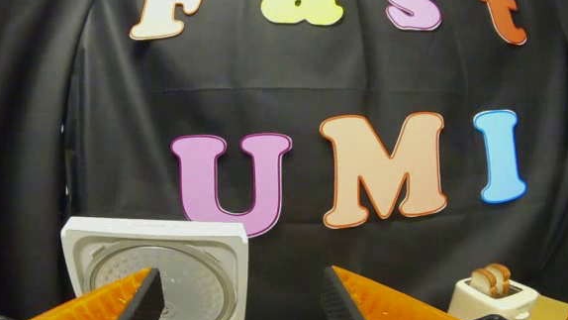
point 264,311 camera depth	679 mm
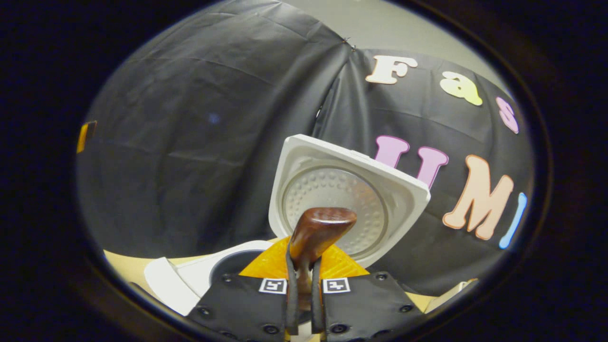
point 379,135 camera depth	554 mm
